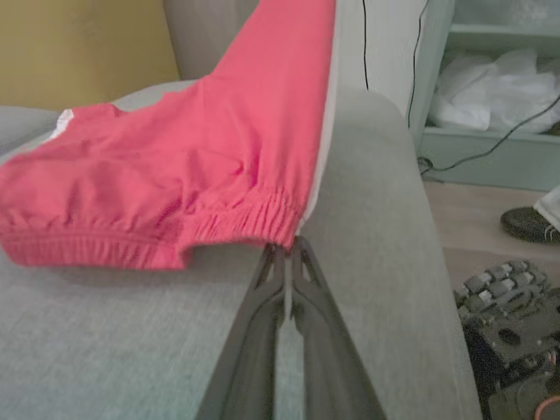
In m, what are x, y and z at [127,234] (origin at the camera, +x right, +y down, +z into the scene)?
(-0.078, 0.013, 0.146)

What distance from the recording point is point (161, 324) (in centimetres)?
14.3

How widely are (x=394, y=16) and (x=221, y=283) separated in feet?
3.314

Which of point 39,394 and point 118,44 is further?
point 118,44

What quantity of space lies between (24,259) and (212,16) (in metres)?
0.831

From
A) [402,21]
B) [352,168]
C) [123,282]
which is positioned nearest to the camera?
[123,282]

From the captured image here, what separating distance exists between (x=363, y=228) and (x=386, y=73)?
0.930 metres

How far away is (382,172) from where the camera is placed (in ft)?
0.915

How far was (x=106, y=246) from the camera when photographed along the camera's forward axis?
14.3 centimetres

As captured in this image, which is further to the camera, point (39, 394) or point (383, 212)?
point (383, 212)

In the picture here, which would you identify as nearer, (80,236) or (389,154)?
(80,236)

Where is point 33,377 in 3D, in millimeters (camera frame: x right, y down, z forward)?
(-110, 75, 121)

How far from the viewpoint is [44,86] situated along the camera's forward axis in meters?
0.641

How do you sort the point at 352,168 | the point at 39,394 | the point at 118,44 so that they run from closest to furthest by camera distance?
1. the point at 39,394
2. the point at 352,168
3. the point at 118,44

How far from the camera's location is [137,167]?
191 millimetres

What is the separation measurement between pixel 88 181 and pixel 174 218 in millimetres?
59

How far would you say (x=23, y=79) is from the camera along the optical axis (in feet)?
2.121

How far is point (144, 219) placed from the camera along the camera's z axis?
0.151m

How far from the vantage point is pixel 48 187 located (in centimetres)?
16.4

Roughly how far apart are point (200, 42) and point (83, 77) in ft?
1.127

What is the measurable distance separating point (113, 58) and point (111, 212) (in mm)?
605

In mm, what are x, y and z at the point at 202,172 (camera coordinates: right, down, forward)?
(-51, -24, 189)

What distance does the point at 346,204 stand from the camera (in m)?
0.232
